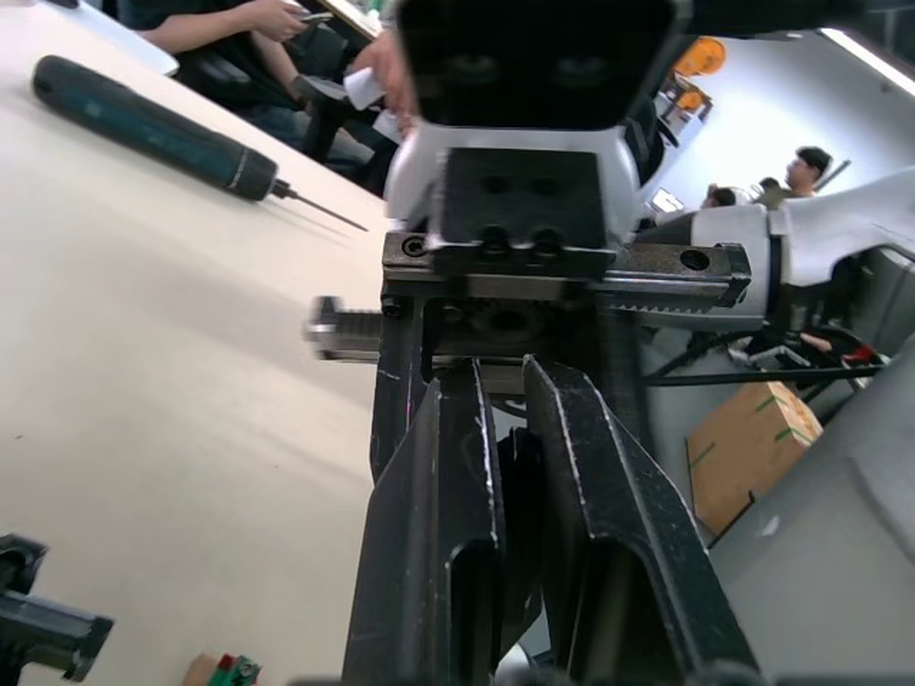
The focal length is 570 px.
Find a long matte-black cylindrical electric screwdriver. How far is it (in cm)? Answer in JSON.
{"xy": [90, 99], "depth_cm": 41.3}
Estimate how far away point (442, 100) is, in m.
0.11
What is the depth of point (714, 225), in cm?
31.3
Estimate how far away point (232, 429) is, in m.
0.29
